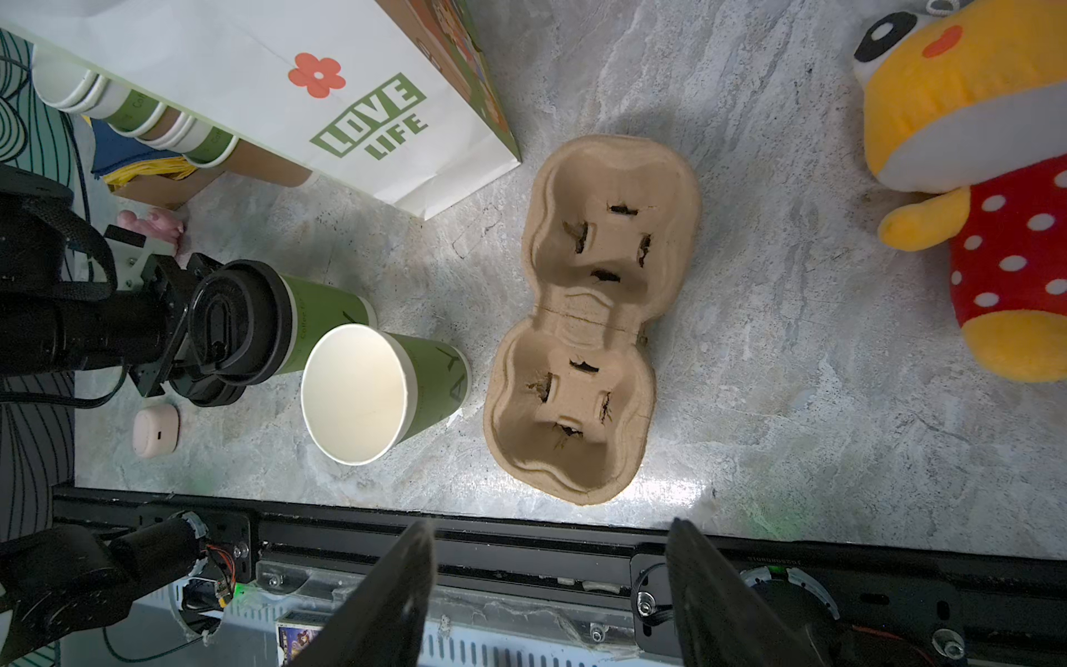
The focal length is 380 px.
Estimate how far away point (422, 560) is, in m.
0.083
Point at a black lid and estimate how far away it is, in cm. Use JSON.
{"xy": [239, 311], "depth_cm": 26.6}
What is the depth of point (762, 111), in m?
0.278
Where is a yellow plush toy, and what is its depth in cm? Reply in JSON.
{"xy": [961, 77], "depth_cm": 18.6}
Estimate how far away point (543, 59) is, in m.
0.332
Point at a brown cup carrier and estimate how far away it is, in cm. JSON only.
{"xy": [613, 218], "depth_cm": 27.1}
